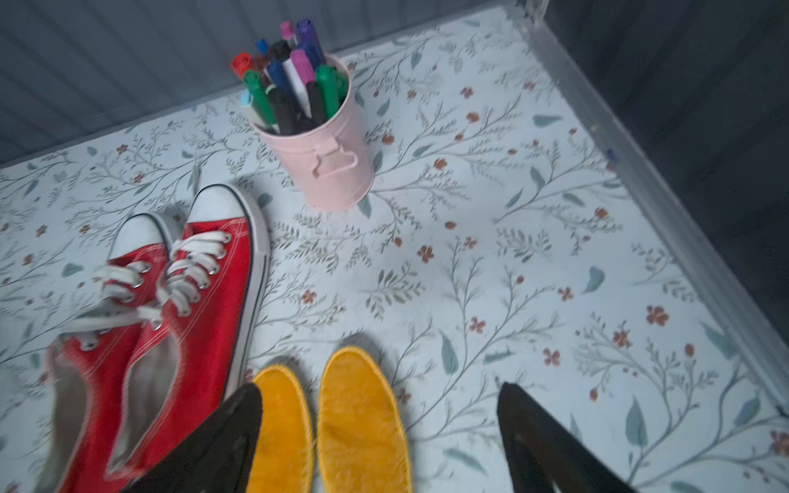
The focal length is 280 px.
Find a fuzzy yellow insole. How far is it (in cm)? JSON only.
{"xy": [363, 447], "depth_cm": 22.0}
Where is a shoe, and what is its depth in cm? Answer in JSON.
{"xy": [190, 353], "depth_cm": 23.3}
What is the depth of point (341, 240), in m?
0.30
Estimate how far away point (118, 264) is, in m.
0.28
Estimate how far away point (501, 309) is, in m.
0.25
